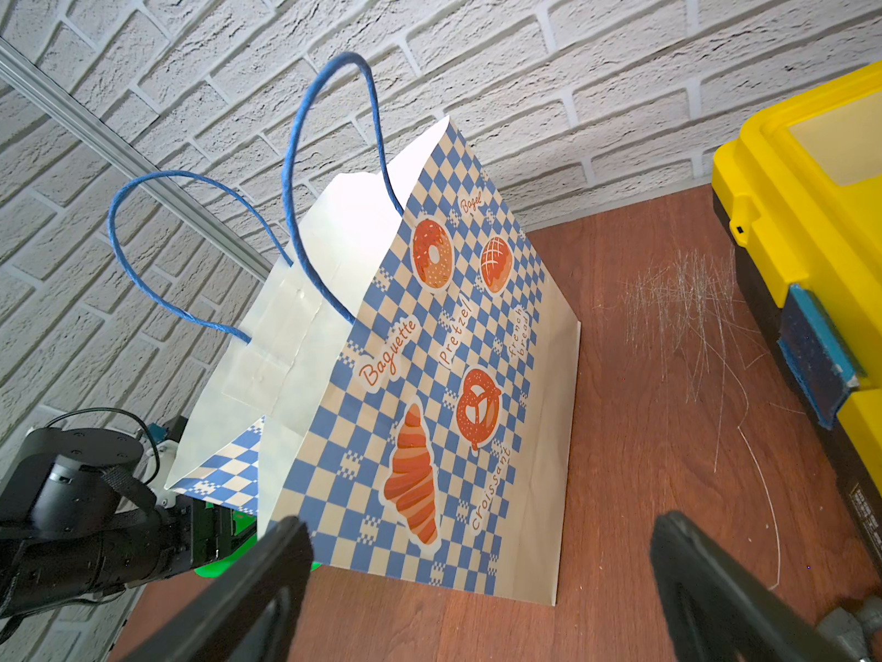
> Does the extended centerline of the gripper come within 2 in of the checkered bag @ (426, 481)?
Nope
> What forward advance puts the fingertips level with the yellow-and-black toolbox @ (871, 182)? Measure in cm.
15.7
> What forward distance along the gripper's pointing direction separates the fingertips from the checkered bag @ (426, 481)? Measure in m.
0.096
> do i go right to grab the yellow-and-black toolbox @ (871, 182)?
Yep
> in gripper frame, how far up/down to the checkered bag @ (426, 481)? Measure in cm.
down by 8.8
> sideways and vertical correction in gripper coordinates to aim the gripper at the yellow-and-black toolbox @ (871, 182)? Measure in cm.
right by 21.3; up by 6.2
